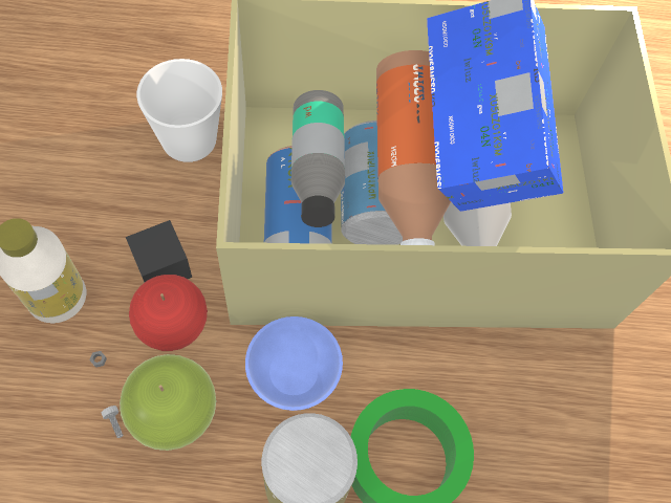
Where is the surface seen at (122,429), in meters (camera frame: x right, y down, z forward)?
(-0.194, 0.161, 0.718)

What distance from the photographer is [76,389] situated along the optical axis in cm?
73.1

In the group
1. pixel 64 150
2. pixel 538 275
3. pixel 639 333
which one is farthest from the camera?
pixel 64 150

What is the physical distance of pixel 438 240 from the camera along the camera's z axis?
32.12 inches

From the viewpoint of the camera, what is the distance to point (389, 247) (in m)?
0.62

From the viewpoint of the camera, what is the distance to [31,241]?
653mm

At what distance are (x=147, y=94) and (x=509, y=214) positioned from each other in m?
0.38

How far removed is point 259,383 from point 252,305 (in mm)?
72

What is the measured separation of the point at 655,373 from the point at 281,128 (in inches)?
18.07

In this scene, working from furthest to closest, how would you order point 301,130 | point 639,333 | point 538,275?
point 639,333 → point 301,130 → point 538,275

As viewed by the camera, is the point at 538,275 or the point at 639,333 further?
the point at 639,333

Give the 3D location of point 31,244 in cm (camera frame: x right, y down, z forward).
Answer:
(-25.1, -0.6, 65.5)

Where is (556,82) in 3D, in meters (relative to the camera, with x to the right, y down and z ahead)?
(0.234, -0.180, 0.840)

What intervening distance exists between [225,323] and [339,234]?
14.8 centimetres

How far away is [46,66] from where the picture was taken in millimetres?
887

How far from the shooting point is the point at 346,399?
741 mm

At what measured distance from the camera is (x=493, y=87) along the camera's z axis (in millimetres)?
657

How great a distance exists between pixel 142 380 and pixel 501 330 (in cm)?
34.7

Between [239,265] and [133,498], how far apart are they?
23.2cm

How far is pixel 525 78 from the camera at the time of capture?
2.119 ft

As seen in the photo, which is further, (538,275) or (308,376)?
(308,376)

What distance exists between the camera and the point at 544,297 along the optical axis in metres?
0.71

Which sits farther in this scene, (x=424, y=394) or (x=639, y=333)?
(x=639, y=333)
